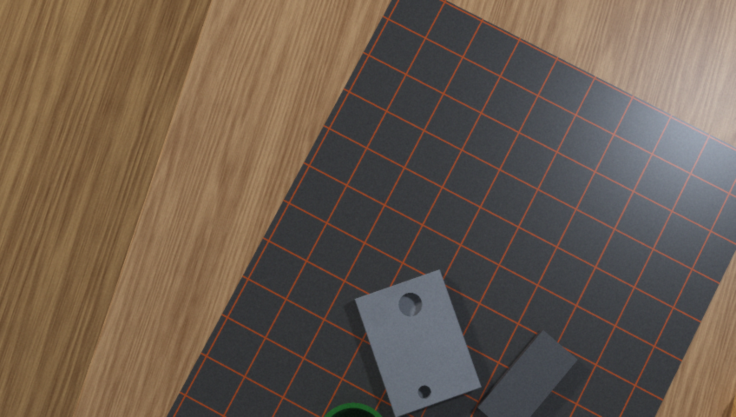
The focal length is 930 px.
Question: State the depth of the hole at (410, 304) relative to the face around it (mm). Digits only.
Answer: 7

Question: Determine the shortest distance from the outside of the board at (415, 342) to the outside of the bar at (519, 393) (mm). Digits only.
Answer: 8

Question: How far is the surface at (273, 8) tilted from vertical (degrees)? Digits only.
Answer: 90

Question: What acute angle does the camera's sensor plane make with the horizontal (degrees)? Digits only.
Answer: 6

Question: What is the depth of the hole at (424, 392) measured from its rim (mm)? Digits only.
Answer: 9

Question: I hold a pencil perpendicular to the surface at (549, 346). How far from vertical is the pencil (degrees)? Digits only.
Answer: 0

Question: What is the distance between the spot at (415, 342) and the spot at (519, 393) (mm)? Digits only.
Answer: 84

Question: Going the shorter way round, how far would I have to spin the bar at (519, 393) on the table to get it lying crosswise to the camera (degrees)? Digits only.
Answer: 49

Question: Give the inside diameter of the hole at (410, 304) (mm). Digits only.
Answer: 17

